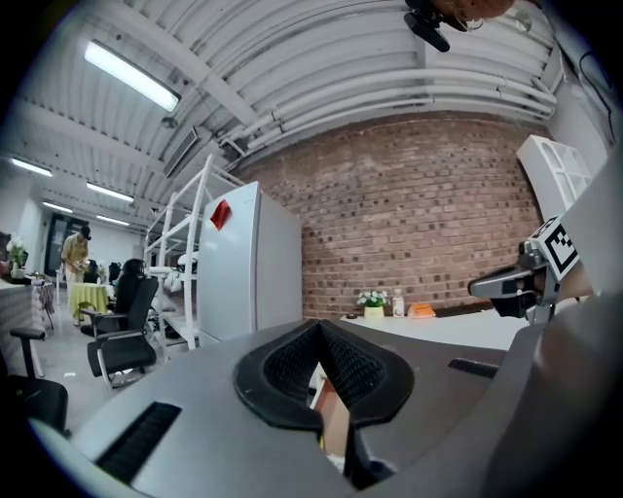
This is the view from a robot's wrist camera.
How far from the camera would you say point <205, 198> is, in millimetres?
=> roughly 1026 mm
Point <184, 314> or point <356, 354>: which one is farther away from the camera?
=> point <184, 314>
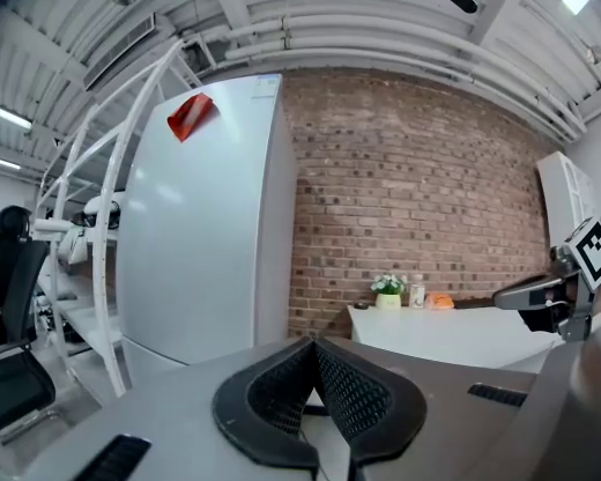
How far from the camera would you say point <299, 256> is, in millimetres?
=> roughly 970 mm
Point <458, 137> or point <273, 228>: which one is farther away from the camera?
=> point <458, 137>
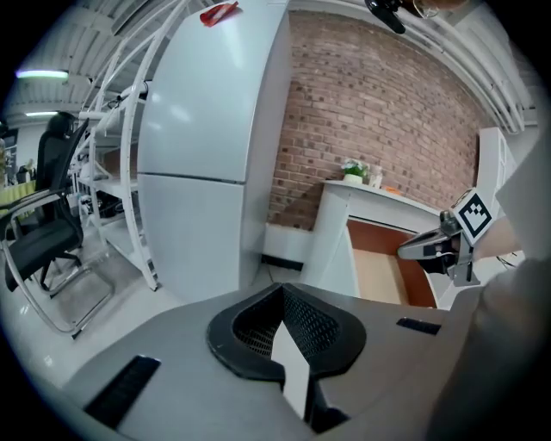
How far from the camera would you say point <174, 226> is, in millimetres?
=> roughly 411 mm
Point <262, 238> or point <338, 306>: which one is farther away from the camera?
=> point <262, 238>
